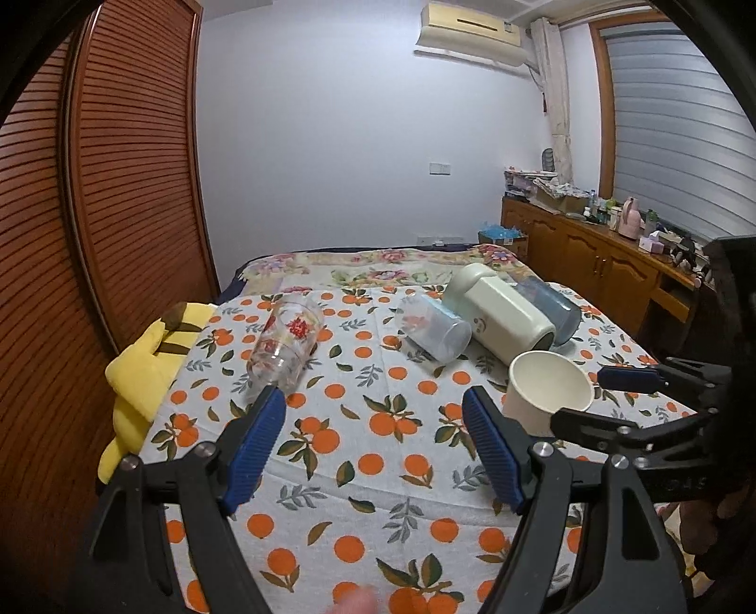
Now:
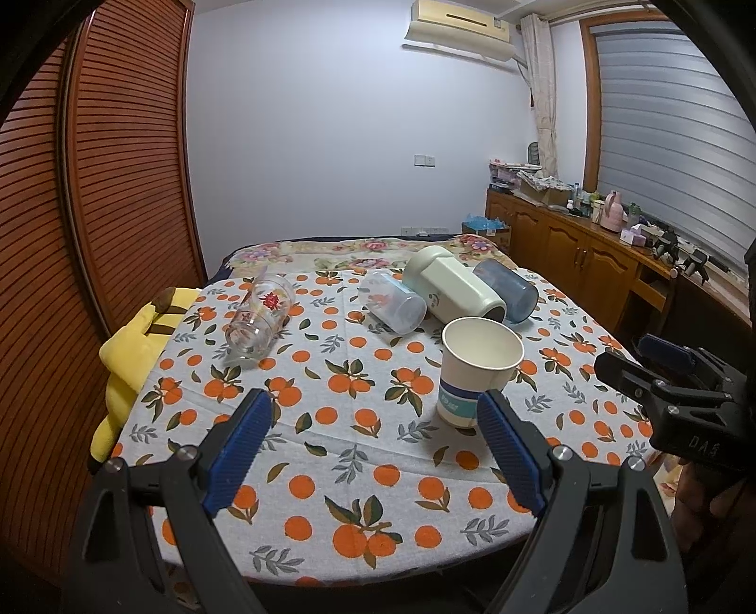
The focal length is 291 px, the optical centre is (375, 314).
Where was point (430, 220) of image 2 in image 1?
[444, 229]
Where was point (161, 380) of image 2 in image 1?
[173, 417]
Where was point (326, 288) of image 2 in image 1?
[355, 308]
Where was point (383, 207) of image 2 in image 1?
[399, 216]
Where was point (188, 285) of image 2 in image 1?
[200, 299]
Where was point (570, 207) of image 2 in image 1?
[587, 214]
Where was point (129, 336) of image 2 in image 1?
[136, 356]
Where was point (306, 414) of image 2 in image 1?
[347, 463]
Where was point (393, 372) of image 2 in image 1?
[441, 408]
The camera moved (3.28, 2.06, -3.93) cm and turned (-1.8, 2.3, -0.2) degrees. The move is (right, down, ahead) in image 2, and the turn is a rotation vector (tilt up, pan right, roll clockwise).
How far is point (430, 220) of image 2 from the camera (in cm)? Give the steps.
Match in image 1: (444, 229)
Lens distortion: small
Corrected for the turn = (444, 229) rotated by (1.8, -2.3, 0.2) degrees = (433, 220)
Disparity in x = 433 - 430 = 3 px, too small to triangulate
Depth by eye ~ 233.0 cm
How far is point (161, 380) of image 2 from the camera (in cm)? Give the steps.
Match in image 1: (173, 417)
Lens distortion: too large to triangulate
Depth by eye ~ 26.7 cm
